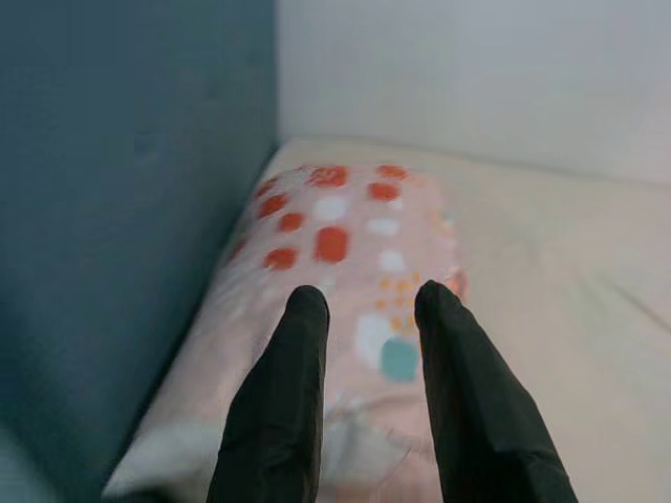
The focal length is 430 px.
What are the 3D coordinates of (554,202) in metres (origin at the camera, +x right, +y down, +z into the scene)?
(0.487, -0.107, 0.953)

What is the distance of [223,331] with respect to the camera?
443 mm

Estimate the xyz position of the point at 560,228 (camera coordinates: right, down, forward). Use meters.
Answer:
(0.465, -0.045, 0.883)

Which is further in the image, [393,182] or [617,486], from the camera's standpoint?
[393,182]

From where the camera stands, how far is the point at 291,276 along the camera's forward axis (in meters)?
0.50

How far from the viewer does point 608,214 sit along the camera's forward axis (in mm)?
944

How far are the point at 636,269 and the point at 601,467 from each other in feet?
1.57

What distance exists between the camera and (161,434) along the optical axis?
1.245ft

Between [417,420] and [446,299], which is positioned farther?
[417,420]

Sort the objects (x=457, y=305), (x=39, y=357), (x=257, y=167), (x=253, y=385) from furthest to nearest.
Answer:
(x=257, y=167), (x=39, y=357), (x=457, y=305), (x=253, y=385)

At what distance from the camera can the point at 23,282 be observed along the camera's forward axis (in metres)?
0.30

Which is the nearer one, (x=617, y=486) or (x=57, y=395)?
(x=57, y=395)

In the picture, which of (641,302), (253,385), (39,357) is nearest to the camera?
(253,385)

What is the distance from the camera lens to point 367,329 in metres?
0.44

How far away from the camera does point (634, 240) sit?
88.5 cm

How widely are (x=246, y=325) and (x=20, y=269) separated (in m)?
0.20

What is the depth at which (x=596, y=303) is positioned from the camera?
0.73 metres

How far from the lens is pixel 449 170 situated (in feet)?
3.34

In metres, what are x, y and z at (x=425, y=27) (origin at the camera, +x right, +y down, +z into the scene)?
(0.191, -0.483, 0.919)

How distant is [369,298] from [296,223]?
16.1cm

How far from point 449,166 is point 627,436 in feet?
2.21

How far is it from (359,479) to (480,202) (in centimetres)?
68.1

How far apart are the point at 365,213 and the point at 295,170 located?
0.620 ft
